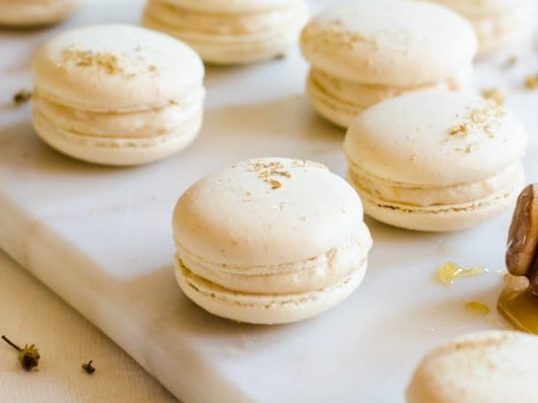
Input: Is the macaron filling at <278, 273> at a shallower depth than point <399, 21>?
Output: Yes.
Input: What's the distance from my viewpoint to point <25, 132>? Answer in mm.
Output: 561 mm.
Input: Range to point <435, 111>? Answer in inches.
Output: 20.5 in.
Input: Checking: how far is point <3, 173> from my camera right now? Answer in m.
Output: 0.540 m.
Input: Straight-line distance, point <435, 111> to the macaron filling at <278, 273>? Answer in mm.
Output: 74 mm.
